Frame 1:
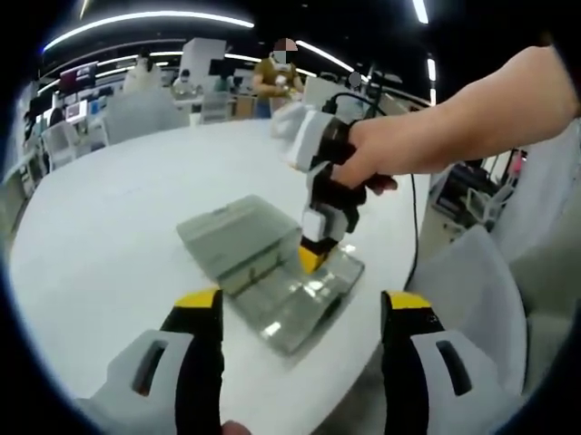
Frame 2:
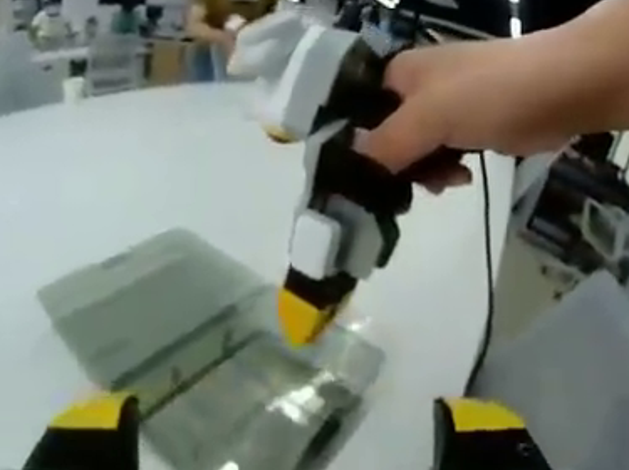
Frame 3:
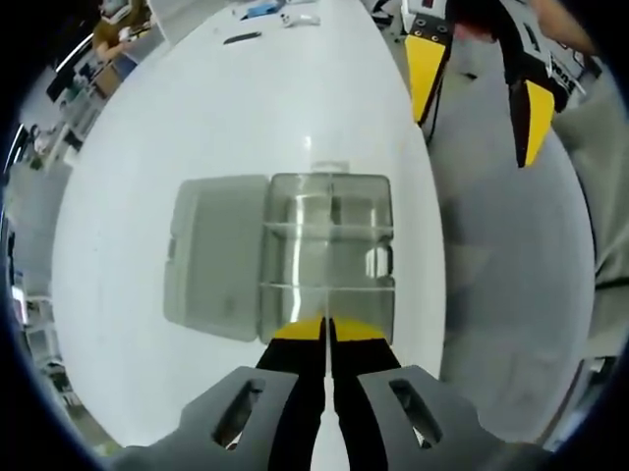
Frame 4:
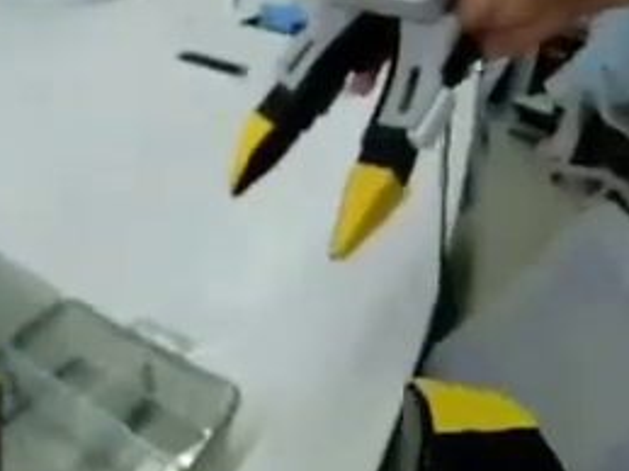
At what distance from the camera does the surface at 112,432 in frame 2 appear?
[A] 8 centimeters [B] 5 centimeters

[A]

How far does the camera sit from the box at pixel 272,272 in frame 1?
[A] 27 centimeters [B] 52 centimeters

[A]

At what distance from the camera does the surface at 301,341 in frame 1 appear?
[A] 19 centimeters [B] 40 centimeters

[A]

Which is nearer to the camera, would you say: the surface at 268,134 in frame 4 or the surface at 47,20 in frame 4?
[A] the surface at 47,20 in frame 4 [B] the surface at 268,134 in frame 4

[B]

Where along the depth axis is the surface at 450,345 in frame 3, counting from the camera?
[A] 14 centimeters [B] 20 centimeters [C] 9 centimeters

[B]

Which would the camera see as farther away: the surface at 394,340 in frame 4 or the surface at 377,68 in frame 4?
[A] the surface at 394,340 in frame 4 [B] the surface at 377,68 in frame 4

[A]

